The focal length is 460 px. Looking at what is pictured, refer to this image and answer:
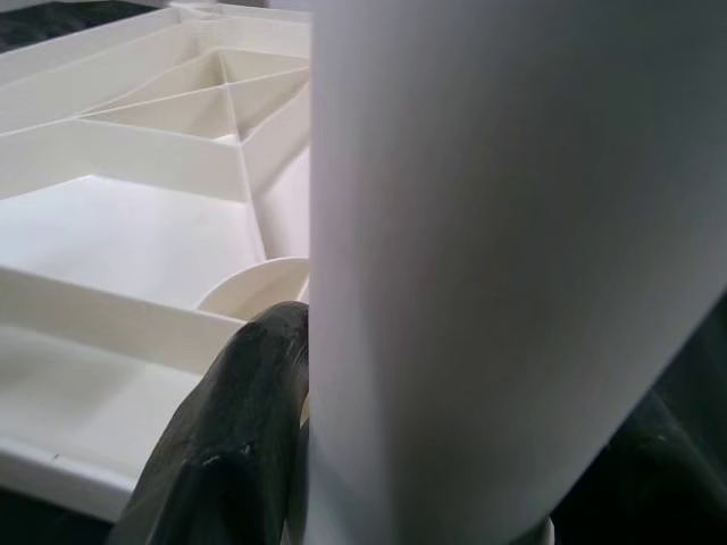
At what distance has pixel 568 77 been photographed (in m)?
0.046

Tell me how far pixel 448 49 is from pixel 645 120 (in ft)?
0.070

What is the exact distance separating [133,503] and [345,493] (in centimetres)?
2.7

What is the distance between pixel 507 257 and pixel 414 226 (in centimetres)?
1.2

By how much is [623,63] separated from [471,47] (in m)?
0.015

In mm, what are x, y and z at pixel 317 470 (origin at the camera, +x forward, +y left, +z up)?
(65, 7, -29)

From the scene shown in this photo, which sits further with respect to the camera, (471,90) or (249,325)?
(249,325)

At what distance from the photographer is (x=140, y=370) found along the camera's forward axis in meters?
0.149

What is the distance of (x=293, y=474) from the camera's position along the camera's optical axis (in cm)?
6.8

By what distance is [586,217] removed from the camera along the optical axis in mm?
51

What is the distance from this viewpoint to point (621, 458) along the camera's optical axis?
58 millimetres

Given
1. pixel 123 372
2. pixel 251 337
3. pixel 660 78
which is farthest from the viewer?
pixel 123 372

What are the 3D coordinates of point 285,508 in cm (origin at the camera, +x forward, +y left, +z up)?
(6.2, 1.0, -3.3)

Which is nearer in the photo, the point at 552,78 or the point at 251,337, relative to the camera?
the point at 552,78

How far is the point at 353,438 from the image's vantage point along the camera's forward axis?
0.061m

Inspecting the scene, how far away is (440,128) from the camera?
0.052 m

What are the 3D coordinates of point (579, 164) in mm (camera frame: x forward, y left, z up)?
(49, -23, 11)

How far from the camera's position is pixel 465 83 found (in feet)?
0.162

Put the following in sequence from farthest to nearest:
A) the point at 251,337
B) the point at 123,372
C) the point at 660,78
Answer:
the point at 123,372 > the point at 251,337 > the point at 660,78

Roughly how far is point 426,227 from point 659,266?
0.090 feet

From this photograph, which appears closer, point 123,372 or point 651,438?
point 651,438

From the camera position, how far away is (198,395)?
6.4cm

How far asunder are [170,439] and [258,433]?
0.041 feet
